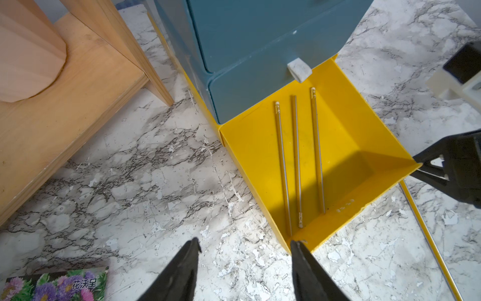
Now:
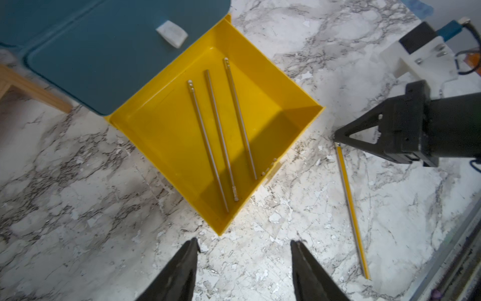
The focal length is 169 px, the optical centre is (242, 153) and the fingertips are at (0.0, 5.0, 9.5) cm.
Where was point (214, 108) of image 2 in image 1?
[294, 132]
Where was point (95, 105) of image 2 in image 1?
[220, 116]
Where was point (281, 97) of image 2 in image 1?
[363, 137]
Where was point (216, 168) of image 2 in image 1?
[287, 190]
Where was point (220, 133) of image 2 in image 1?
[296, 158]
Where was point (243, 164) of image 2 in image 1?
[312, 194]
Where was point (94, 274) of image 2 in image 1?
[164, 252]
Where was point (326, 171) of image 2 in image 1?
[396, 225]
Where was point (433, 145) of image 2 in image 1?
out of view
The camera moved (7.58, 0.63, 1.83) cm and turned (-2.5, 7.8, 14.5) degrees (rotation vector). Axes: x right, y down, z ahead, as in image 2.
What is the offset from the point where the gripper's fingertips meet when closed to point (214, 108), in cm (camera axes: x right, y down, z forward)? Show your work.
In image 1: (294, 132)
Lens distortion: small
Without the rotation = (294, 132) rotated by (2.5, -7.8, -14.5) degrees = (263, 116)
Disparity in x = 263 − 214 = 49 px
Pixels from centre = 263 − 242 = 21 px
Depth = (focal length × move right − pixels from centre × move ahead) / disparity = (169 × 7.58 − 21 × 1.83) / 49 = (1281.02 − 38.43) / 49 = 1242.59 / 49 = 25.4 cm
Right of the camera ≈ -4.2 cm
Down from the camera ≈ -6.3 cm
Offset = (right, down, depth) − fingertips = (-4.2, -6.3, 25.4) − (0.0, 5.0, 9.5) = (-4.2, -11.3, 15.9) cm
Between the fingers? no
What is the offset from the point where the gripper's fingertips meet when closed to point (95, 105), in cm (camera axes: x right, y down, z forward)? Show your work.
In image 1: (220, 116)
Lens distortion: small
Without the rotation = (220, 116) rotated by (2.5, -7.8, -14.5) degrees = (186, 117)
Disparity in x = 186 − 95 = 91 px
Pixels from centre = 186 − 242 = -56 px
Depth = (focal length × move right − pixels from centre × move ahead) / disparity = (169 × 7.58 − (-56) × 1.83) / 91 = (1281.02 − (-102.48)) / 91 = 1383.5 / 91 = 15.2 cm
Right of the camera ≈ -13.3 cm
Down from the camera ≈ -4.1 cm
Offset = (right, down, depth) − fingertips = (-13.3, -4.1, 15.2) − (0.0, 5.0, 9.5) = (-13.3, -9.1, 5.7) cm
Between the fingers? no
